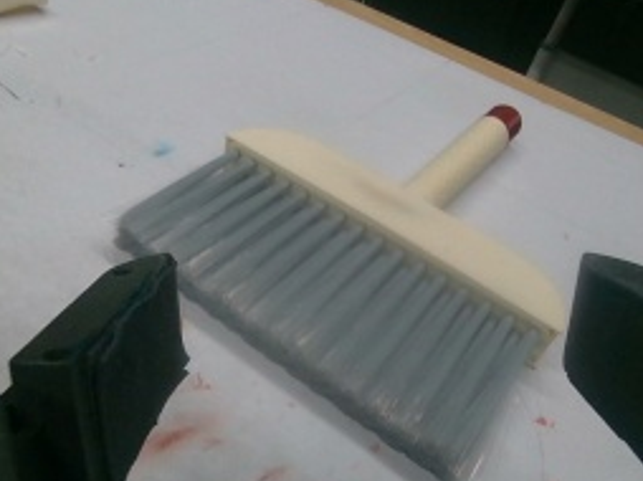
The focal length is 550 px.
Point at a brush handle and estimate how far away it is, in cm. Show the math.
Location: (436, 183)
Opposite edges: (453, 140), (480, 171)
Apparent size = √((480 − 453)² + (171 − 140)²) = 41 px
True size ≈ 2.1 cm
Depth = focal length × true size ÷ apparent size = 550 × 2.1 ÷ 41 = 28.2 cm
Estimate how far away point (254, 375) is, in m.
0.181
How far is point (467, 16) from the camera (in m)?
1.738
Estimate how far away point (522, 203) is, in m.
0.301
